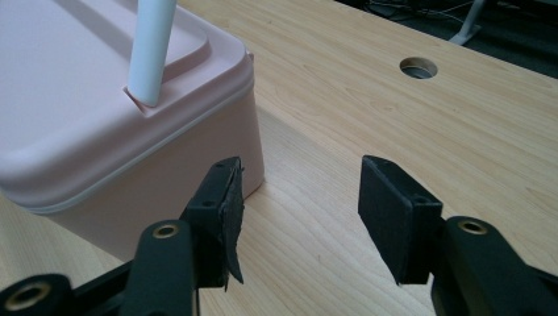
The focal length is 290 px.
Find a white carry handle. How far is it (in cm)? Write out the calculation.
Pixel: (140, 75)
Opposite edges: (133, 49), (166, 53)
Size in pixels = √((166 − 133)² + (53 − 49)²) = 33 px
Actual size ≈ 1.6 cm
Depth = focal length × actual size / size in pixels = 290 × 1.6 / 33 = 14.1 cm
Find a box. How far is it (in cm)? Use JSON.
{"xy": [107, 158], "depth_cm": 15.1}
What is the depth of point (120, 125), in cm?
15.0
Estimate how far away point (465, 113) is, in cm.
33.7
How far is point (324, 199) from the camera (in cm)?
28.2
